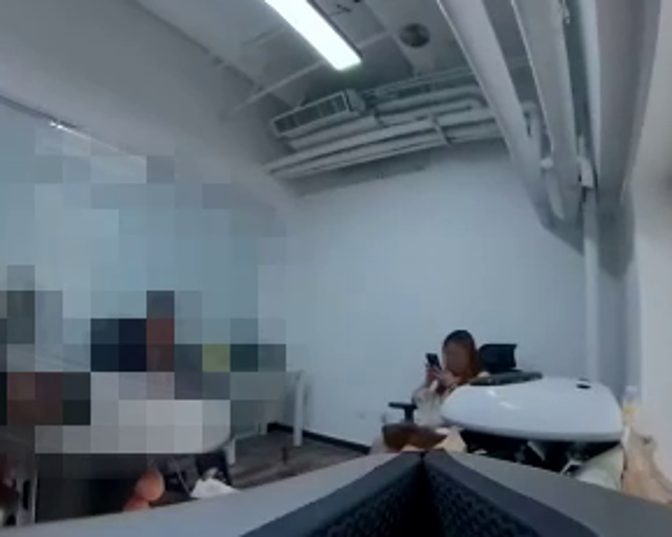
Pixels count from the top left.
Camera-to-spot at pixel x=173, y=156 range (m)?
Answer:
2.94
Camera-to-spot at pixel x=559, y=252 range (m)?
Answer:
2.18
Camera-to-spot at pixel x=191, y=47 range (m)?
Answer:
2.91
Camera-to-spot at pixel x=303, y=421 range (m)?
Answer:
3.29
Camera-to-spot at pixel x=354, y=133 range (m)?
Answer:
2.92
